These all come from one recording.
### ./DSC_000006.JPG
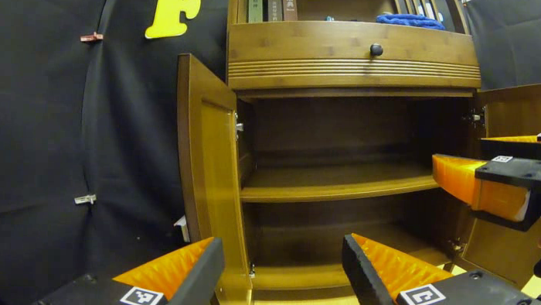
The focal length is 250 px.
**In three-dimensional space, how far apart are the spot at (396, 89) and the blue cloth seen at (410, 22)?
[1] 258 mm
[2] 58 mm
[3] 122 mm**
[1]

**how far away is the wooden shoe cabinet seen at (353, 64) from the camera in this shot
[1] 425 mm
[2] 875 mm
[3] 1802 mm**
[1]

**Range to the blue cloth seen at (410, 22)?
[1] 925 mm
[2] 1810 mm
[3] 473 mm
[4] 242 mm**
[3]

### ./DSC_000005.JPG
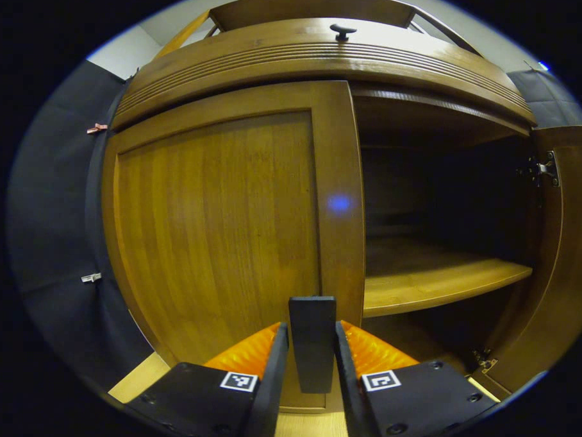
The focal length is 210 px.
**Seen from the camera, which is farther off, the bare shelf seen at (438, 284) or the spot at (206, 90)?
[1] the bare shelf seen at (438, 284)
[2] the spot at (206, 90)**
[1]

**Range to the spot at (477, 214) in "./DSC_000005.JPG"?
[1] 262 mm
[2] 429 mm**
[1]

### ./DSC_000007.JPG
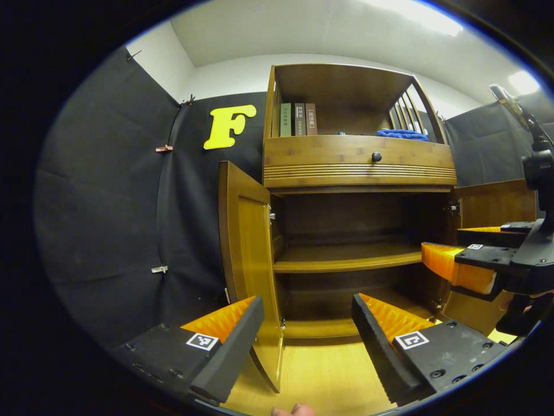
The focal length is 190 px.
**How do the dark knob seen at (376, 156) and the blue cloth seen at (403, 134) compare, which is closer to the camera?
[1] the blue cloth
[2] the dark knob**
[2]

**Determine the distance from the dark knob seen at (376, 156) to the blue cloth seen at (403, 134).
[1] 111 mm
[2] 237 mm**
[2]

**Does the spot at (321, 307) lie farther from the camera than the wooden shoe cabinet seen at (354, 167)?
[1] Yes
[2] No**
[1]

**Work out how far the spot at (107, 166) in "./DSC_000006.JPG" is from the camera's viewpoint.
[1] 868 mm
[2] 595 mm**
[1]

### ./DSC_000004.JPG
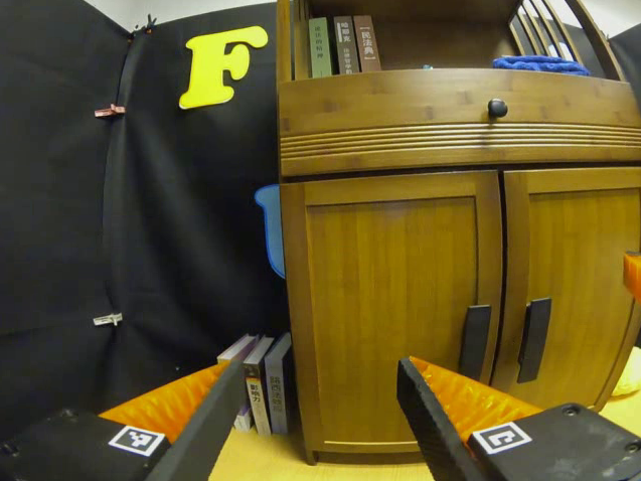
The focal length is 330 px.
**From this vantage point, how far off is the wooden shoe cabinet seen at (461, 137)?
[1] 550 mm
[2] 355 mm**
[2]

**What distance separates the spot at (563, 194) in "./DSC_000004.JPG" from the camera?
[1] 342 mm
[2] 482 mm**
[1]

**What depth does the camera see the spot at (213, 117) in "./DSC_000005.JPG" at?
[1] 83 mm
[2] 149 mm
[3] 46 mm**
[2]

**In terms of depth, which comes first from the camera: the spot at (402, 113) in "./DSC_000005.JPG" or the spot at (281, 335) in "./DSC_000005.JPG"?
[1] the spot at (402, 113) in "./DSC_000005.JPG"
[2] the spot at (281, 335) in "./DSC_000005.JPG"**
[2]

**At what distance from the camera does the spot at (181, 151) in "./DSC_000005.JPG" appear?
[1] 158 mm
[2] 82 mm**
[1]

